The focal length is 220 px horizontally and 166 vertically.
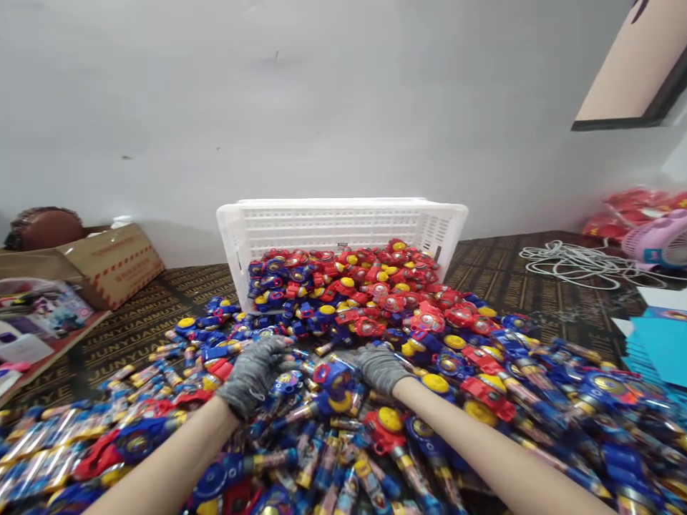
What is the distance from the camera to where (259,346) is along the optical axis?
30.7 centimetres

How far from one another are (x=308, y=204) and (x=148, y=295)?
0.829 metres

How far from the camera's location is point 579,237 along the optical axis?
1.482 meters

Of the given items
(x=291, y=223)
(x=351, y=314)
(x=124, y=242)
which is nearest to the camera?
(x=351, y=314)

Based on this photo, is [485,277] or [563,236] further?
[563,236]

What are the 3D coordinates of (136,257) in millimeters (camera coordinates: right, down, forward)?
(-870, 0, 835)

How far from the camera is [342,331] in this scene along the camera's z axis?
591 millimetres

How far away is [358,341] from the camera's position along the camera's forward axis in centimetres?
59.8

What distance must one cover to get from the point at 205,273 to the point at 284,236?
0.590 meters

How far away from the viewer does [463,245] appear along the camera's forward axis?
53.70 inches

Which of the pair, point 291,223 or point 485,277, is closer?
point 291,223

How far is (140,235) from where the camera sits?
893mm

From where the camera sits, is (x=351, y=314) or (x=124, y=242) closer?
(x=351, y=314)

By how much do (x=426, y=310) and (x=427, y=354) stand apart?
0.122m

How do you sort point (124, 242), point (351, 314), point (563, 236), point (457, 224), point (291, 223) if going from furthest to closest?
point (563, 236), point (124, 242), point (291, 223), point (457, 224), point (351, 314)

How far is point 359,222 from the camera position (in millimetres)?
751

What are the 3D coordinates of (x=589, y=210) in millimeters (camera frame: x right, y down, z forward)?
(1306, -338, 1387)

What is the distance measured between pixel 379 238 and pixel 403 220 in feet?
0.362

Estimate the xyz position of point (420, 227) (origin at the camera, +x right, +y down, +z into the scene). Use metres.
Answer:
(0.246, -0.132, 0.771)

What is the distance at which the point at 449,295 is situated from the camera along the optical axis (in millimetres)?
645

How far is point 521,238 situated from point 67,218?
2174 millimetres

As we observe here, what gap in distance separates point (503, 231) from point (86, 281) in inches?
79.84

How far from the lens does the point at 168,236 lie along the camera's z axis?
102.1cm
